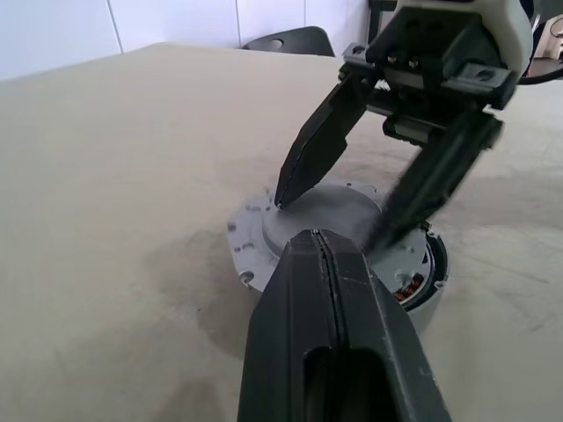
1. Has the grey round lid seen at (x=325, y=220) got more than 0.4 m of space between it and the camera?
no
2. Tell me the distance from the camera to the motor housing seen at (x=421, y=285). A rough figure will do.
0.14 m, roughly.
3. Is the spot at (x=268, y=203) farther from the camera than the spot at (x=171, y=347)?
yes
4. Work out how far the spot at (x=186, y=160) is from the camera's viewpoint. A rough figure will do.
I'd say 0.30 m.
5. depth of the spot at (x=3, y=341)
A rough figure will do.
The spot at (x=3, y=341) sits about 0.16 m away.
